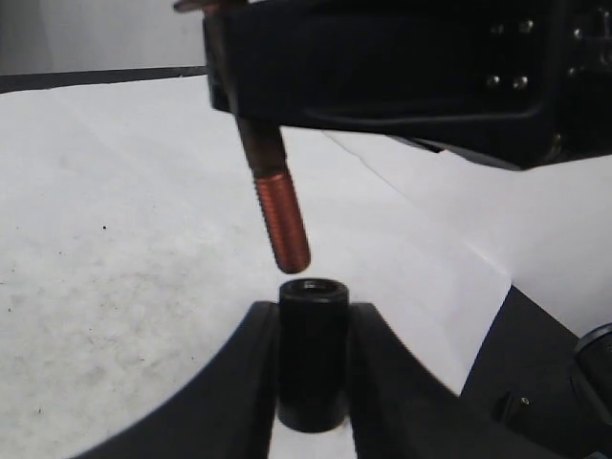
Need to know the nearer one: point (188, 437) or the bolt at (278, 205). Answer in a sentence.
The nearer one is point (188, 437).
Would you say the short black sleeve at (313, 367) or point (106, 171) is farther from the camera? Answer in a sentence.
Point (106, 171) is further away.
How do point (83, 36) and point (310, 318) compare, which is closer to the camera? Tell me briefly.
Point (310, 318), by the look of it.
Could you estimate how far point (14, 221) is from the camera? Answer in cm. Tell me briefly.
Close to 41.7 cm.
